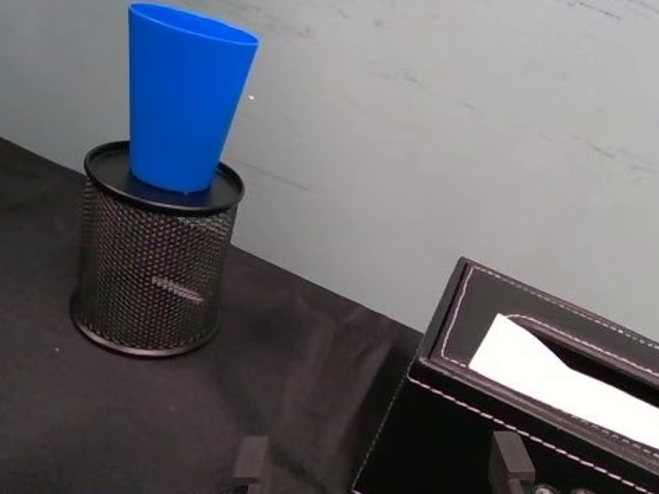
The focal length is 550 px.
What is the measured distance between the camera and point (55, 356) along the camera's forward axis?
0.29 metres

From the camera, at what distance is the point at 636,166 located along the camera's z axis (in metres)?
0.60

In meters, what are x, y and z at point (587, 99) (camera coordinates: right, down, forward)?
(0.280, -0.160, 0.594)

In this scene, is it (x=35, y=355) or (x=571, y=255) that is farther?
(x=571, y=255)

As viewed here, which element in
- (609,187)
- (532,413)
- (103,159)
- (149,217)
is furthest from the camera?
(609,187)

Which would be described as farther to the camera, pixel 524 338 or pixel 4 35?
pixel 4 35

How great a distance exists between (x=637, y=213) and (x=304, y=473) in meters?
0.52

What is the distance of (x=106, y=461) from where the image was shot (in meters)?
0.25

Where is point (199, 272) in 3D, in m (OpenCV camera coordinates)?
(-0.070, 0.014, 0.298)

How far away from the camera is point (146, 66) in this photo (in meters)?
0.26

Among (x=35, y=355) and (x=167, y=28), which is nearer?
(x=167, y=28)

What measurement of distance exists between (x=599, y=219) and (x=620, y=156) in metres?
0.07

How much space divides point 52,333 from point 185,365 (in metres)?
0.08

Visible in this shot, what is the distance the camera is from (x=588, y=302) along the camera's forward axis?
2.185 feet

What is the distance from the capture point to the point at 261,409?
30.1cm

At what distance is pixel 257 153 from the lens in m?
0.75

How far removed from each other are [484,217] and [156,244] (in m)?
0.48

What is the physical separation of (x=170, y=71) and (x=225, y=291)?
0.18 m

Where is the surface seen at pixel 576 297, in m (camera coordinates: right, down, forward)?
(0.306, 0.062, 0.669)

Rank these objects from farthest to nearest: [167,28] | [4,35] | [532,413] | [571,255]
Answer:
[4,35], [571,255], [167,28], [532,413]

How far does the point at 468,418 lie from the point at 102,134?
754mm

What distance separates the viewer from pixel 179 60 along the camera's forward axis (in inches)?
9.92

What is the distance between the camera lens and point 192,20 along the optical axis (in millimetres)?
295
